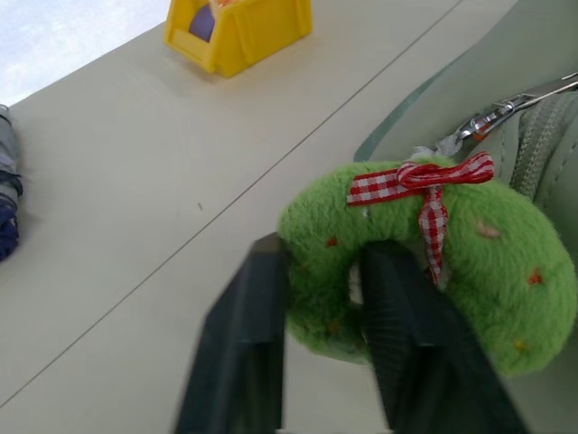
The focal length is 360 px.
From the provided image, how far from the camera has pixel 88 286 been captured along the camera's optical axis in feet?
0.880

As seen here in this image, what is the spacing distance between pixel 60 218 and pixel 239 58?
0.836 ft

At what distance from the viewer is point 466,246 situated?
8.1 cm

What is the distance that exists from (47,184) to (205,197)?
175 millimetres

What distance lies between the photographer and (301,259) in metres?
0.091

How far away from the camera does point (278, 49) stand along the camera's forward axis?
17.37 inches

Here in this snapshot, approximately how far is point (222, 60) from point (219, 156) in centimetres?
13.6

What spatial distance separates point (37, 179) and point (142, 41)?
28.1 cm

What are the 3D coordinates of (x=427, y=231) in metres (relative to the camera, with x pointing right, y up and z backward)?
(0.032, -0.003, -0.082)

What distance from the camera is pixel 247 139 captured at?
34.5 cm

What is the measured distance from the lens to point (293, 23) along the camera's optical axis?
43.5cm

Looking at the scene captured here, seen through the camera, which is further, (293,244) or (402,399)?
(293,244)

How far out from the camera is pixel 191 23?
443 millimetres

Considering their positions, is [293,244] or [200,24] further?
[200,24]

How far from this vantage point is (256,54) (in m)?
0.426

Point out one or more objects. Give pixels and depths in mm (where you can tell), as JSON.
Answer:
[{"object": "metal clasp", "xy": [489, 118]}, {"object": "green plush keychain", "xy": [424, 252], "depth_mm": 86}]

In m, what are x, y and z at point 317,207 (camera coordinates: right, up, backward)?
(0.007, 0.002, -0.086)

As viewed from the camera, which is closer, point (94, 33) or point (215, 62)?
point (215, 62)
